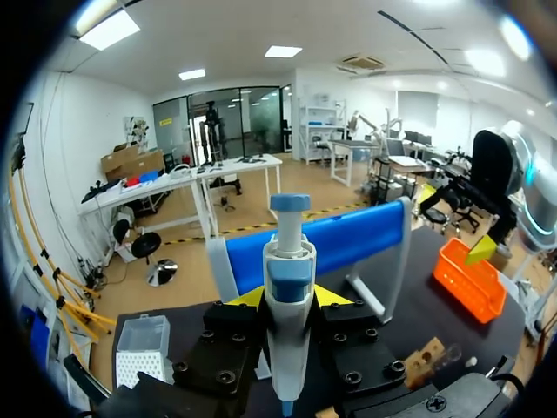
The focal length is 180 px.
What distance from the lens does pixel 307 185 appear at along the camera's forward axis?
3133 mm

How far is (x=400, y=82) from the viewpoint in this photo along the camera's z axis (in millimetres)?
3252

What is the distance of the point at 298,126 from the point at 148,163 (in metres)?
3.601

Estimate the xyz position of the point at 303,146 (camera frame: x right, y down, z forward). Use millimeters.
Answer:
(402, -1799, 4449)

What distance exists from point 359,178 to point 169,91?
5651mm

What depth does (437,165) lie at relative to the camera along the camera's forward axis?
1729mm

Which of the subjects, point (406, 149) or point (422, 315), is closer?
point (422, 315)

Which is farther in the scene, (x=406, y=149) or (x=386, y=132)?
(x=406, y=149)

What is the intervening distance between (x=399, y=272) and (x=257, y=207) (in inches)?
91.12

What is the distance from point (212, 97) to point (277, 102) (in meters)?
2.003

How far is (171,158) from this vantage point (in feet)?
11.199

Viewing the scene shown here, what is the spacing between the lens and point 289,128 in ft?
17.794

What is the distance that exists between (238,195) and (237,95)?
369.6 cm

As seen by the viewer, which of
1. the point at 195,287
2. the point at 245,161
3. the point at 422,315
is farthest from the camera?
the point at 245,161

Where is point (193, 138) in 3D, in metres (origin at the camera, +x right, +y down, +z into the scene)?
(-2.743, -2.328, 4.549)

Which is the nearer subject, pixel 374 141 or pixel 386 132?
pixel 386 132

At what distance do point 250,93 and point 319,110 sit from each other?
221.6 centimetres

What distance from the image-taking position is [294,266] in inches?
3.48

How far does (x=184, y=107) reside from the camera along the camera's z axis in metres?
4.034

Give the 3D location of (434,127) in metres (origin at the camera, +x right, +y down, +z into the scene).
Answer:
(4.203, -2.572, 3.541)

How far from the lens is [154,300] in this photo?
3.774 feet

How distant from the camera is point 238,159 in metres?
1.839

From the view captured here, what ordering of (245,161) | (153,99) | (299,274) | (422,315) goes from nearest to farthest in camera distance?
(299,274)
(422,315)
(245,161)
(153,99)
